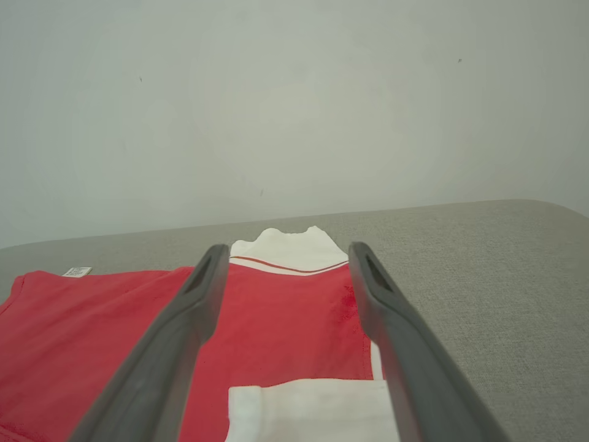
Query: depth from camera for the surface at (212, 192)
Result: Approximately 65.0 centimetres.
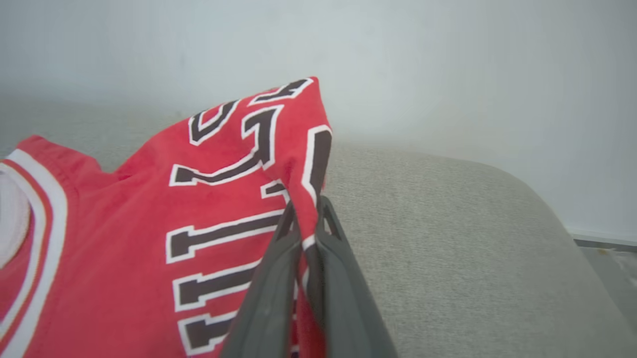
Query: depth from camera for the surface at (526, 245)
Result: Approximately 18.7 centimetres.
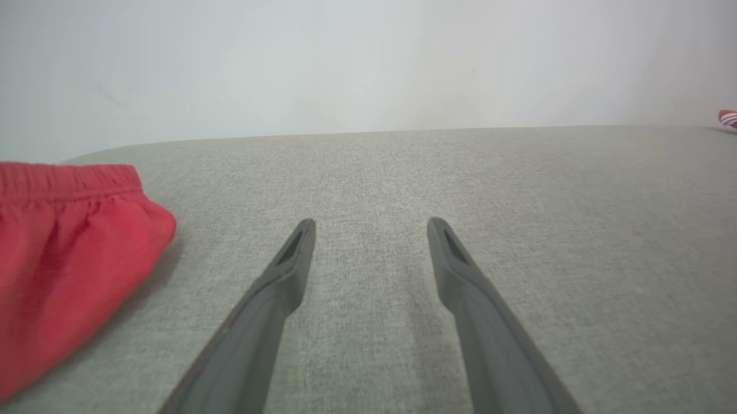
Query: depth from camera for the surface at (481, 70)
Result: Approximately 42.6 centimetres.
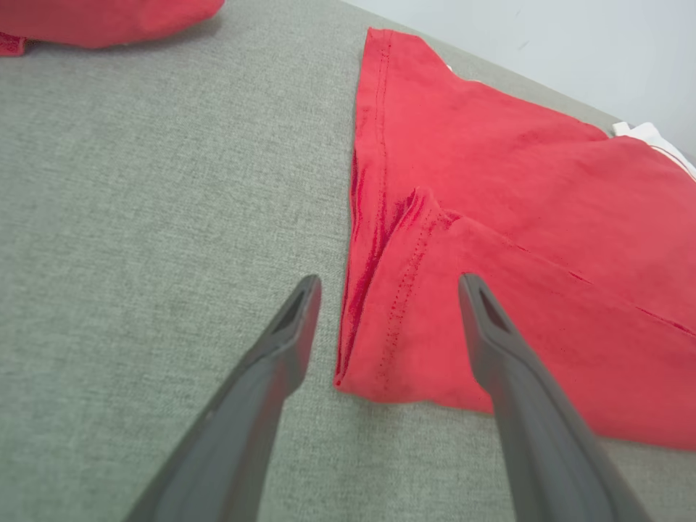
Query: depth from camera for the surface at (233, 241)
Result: Approximately 14.9 centimetres.
